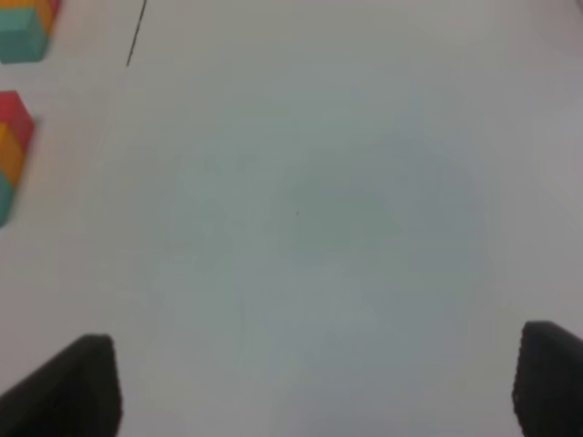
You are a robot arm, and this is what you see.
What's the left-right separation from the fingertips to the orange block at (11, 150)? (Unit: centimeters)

Left: 21.7 centimeters

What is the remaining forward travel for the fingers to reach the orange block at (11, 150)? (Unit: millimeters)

341 millimeters

